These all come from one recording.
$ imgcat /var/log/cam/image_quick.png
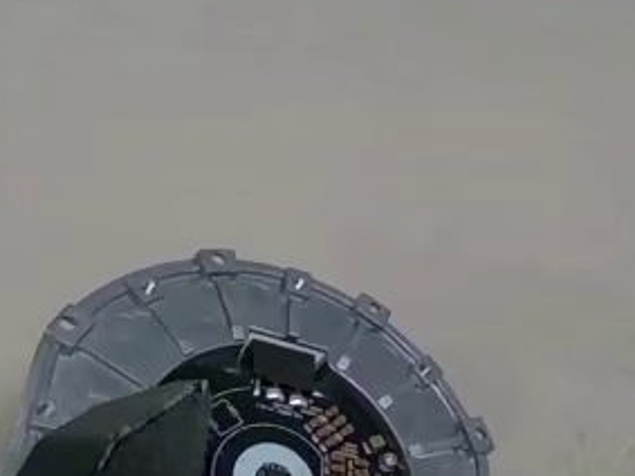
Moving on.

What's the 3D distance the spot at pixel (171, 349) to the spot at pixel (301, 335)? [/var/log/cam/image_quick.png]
2.6 centimetres
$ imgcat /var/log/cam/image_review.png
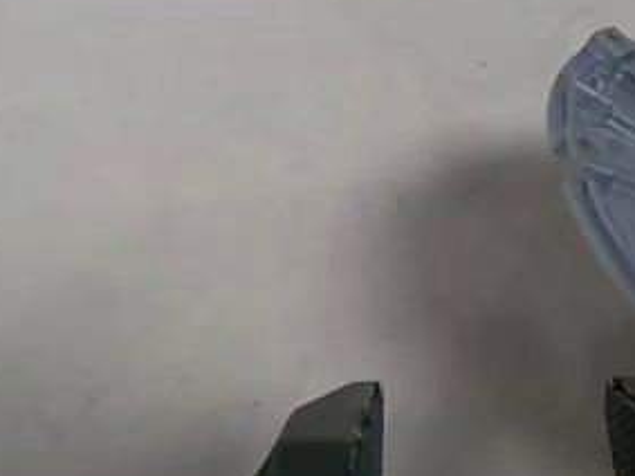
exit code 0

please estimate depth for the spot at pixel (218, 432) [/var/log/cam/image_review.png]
Looks like 13.8 centimetres.
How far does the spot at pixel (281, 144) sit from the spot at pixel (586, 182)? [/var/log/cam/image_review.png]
Approximately 7.9 centimetres.
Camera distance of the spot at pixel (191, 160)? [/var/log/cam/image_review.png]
Looks like 17.2 centimetres.
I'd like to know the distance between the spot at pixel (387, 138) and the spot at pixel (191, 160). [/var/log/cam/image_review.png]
Just about 4.0 centimetres.
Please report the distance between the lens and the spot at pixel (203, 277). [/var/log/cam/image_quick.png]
About 16.8 centimetres from the camera.
